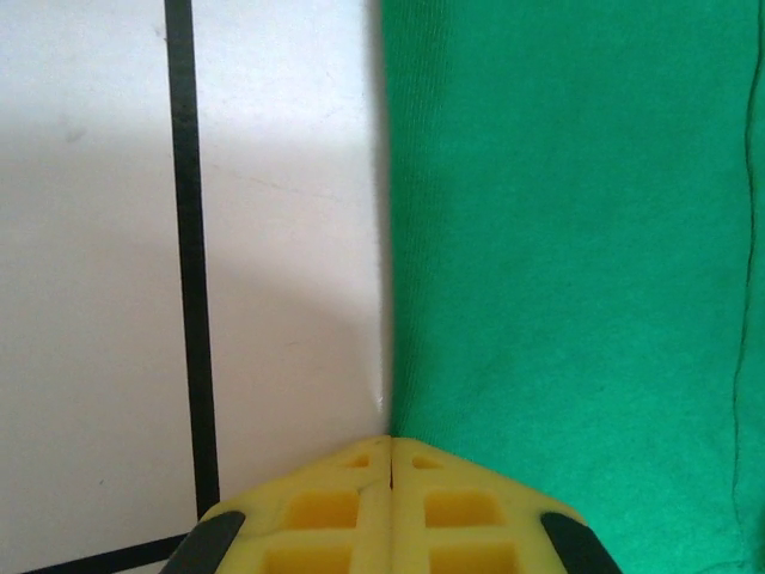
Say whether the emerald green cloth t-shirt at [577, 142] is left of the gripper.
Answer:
No
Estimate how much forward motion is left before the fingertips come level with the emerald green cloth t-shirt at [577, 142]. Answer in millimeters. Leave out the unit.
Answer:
38
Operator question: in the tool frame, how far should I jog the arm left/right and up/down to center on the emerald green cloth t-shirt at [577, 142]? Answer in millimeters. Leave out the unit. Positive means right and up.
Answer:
[41, 55]
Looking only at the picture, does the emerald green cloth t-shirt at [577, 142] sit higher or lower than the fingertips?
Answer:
Higher
